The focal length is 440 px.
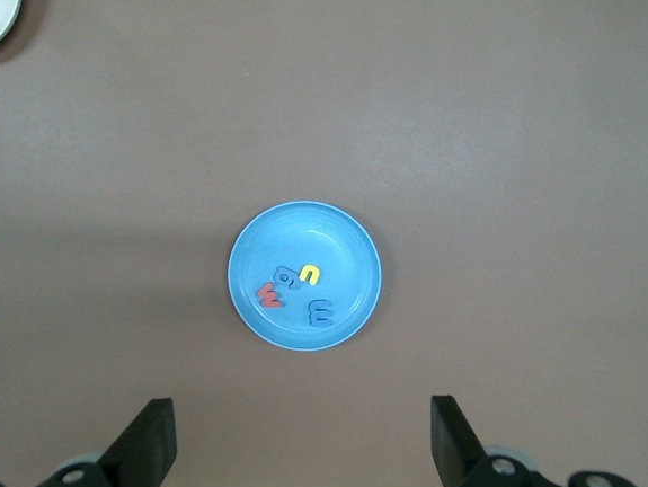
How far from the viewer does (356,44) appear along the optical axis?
0.550 m

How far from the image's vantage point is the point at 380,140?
0.564m

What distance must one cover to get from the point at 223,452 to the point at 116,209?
0.371 metres

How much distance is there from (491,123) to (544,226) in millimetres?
153

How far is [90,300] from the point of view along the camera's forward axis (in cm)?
59.8

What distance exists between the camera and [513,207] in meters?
0.571

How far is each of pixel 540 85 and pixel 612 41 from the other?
10.4 centimetres

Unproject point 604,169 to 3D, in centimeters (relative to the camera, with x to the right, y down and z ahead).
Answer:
(36.9, -9.7, 56.2)

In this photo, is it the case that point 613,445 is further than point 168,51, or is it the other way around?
point 613,445

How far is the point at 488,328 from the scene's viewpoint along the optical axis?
0.591 metres

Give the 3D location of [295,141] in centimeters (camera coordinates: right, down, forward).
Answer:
(-3.6, -13.2, 56.6)

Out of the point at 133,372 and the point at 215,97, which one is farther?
the point at 133,372

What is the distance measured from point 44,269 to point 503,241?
619 mm

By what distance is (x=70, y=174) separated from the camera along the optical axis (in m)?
0.577

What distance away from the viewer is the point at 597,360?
1.948 feet

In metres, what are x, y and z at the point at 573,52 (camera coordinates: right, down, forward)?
(0.318, -0.244, 0.545)

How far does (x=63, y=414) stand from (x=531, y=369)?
66.2 cm

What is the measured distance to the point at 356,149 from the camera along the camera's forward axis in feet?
1.856

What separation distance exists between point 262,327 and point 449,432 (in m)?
0.474

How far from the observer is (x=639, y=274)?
57.7 cm

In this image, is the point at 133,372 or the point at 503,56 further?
the point at 133,372
